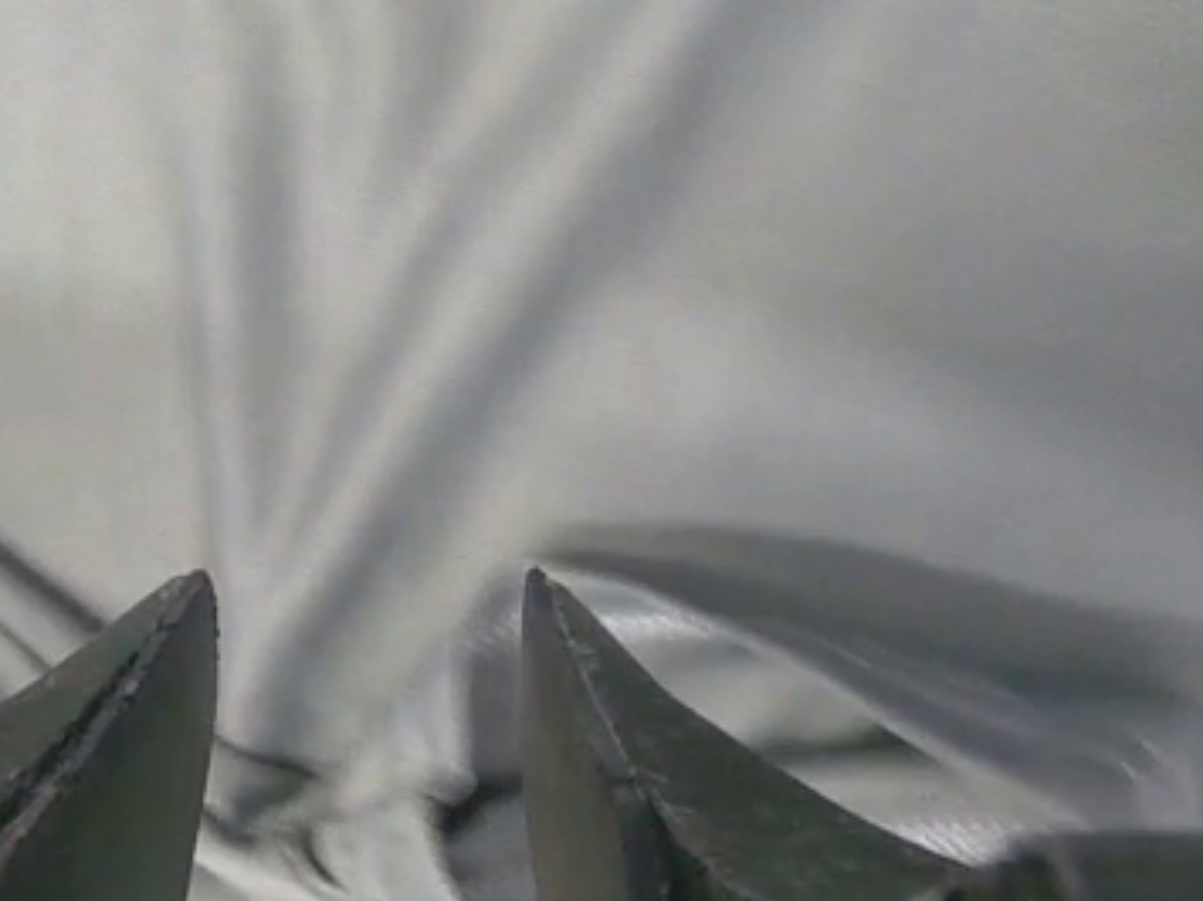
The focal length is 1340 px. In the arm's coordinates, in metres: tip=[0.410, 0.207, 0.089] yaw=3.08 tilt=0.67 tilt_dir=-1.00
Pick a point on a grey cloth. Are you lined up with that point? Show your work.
Grey cloth: at (794, 137)
Where the gripper would land if lowered straight down: (577, 420)
Offset right in the picture ≈ 0.029 m
Offset up in the picture ≈ 0.046 m
Picture right, in the arm's axes = (cos(yaw), sin(yaw)) = (cos(3.08), sin(3.08)) = (-0.998, 0.062)
Picture up, in the arm's axes = (-sin(yaw), cos(yaw)) = (-0.062, -0.998)
Move = offset right × picture right + offset up × picture up = 0.029 × (-0.998, 0.062) + 0.046 × (-0.062, -0.998) = (-0.032, -0.044) m
New position = tip + move = (0.410, 0.207) + (-0.032, -0.044) = (0.378, 0.163) m
Distance to move = √((-0.032)² + (-0.044)²) = 0.054 m
Lined up (within 0.02 m)? 0.054 ≥ 0.02, so no
